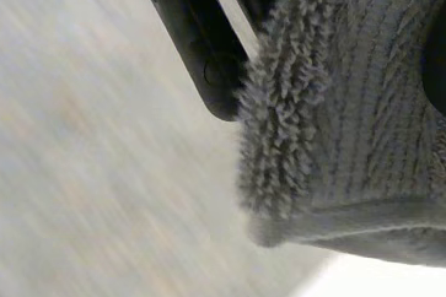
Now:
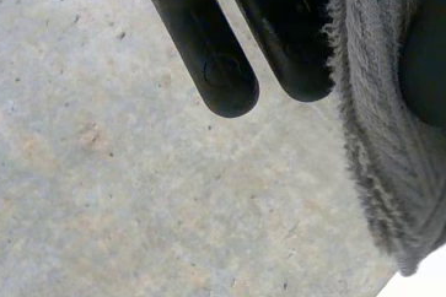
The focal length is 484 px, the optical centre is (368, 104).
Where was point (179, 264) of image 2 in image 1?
[151, 231]
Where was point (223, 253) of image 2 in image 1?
[190, 221]
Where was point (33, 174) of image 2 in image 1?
[11, 140]
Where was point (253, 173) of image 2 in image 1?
[225, 152]
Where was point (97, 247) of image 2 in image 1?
[73, 212]
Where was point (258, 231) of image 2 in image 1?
[226, 205]
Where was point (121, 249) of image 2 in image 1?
[95, 215]
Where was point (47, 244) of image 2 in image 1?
[24, 207]
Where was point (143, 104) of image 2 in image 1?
[121, 78]
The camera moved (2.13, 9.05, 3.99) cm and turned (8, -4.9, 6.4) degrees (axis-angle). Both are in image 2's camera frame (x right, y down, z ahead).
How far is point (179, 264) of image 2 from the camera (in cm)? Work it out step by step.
Match in image 1: (151, 231)
Lens distortion: small
With the camera's turn undone = (151, 231) rotated by (-8, 4.9, -6.4) degrees = (209, 323)
Parallax in y = 323 − 264 = 59 px
Pixels from centre = 323 − 104 = 219 px
Depth = (focal length × move down − pixels from centre × move ahead) / parallax = (484 × 9.05 − 219 × 3.99) / 59 = (4380.2 − 873.81) / 59 = 3506.39 / 59 = 59.4 cm
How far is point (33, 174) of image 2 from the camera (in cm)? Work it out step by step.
Match in image 1: (11, 140)
Lens distortion: too large to triangulate
Estimated depth ≈ 57.4 cm
